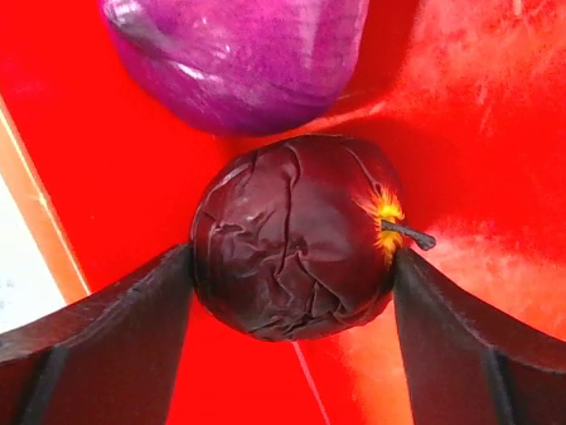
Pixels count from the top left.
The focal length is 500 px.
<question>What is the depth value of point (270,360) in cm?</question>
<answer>Approximately 19.6 cm</answer>
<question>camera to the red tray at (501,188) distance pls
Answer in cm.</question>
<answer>Approximately 15.4 cm</answer>
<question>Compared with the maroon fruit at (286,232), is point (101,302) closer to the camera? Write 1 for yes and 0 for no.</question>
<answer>1</answer>
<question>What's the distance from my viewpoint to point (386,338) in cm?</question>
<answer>Approximately 19.5 cm</answer>
